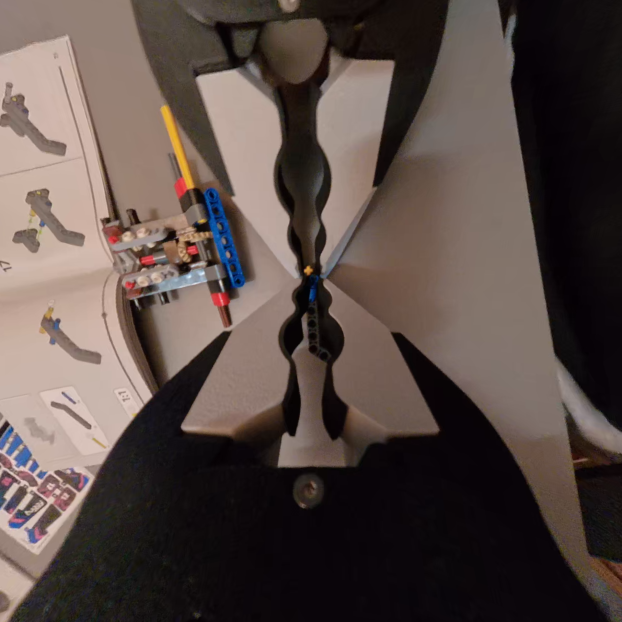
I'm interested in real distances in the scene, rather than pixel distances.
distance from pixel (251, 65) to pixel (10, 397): 23.4 centimeters
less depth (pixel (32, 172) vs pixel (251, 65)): Pixel (251, 65)
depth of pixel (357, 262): 16.5 centimeters
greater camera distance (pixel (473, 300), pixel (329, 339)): Pixel (473, 300)
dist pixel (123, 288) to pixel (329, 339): 13.8 centimeters
